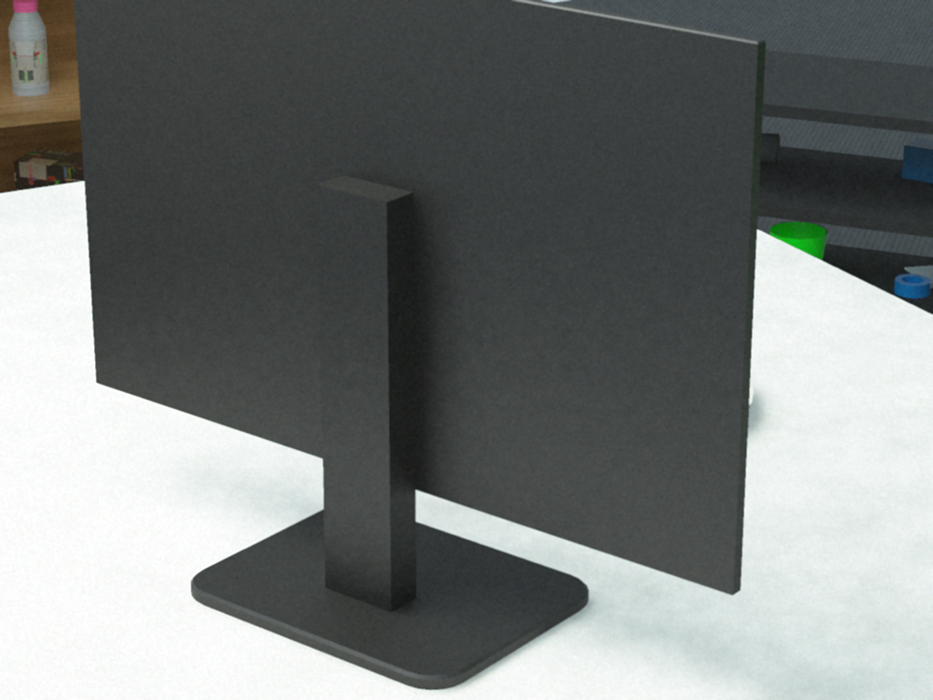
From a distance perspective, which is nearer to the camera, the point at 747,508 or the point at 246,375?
the point at 246,375

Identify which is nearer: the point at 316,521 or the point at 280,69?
the point at 280,69

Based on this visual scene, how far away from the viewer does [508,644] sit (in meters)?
1.508

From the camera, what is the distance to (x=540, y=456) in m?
1.464

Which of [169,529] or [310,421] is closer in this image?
[310,421]

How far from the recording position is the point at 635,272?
4.527ft

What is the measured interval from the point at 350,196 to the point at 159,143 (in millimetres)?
188

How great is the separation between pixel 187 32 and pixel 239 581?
352 millimetres

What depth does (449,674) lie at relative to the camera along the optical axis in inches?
57.92

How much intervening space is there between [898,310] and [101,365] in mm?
733

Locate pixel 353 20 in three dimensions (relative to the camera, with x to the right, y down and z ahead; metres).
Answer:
(-0.067, -0.195, 1.459)

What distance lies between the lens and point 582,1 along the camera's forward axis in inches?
283.95

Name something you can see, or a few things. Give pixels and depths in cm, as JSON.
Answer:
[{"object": "monitor", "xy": [435, 293], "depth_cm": 148.0}]

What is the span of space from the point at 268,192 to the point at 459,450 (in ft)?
0.671

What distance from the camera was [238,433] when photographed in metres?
1.837

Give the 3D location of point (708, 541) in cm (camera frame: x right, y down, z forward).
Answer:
(13.8, 10.9, 140.2)

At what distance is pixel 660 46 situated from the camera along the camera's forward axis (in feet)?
4.349

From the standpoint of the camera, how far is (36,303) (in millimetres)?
2099
